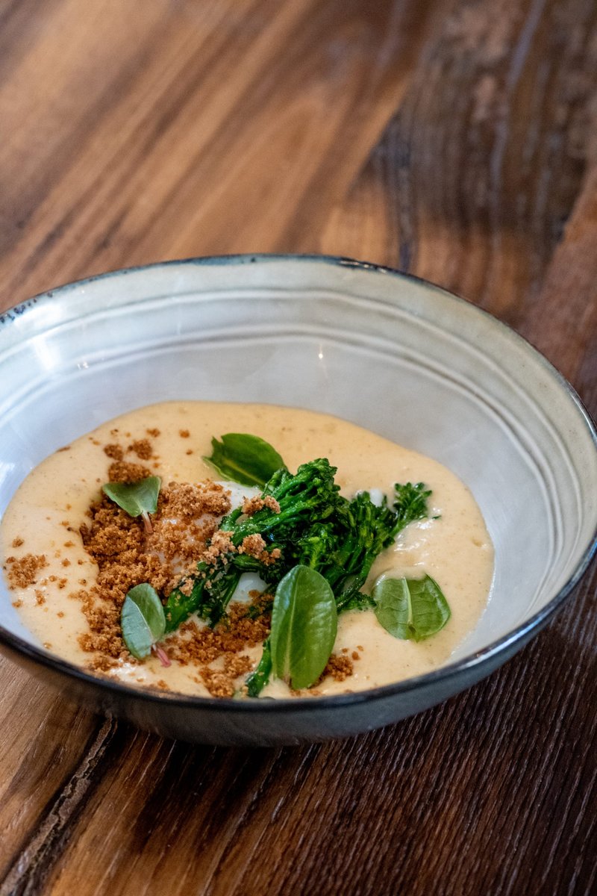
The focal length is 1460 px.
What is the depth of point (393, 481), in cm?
55.7
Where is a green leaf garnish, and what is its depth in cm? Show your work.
Pixel: (302, 626)
Edge pixels: (297, 689), (307, 566)
Span in pixels = √((307 - 297)² + (689 - 566)²) = 123 px
Real span ≈ 4.0 cm
Depth = focal length × real span / span in pixels = 1460 × 4.0 / 123 = 47.5 cm
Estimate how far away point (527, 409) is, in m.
0.54
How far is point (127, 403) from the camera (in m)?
0.58
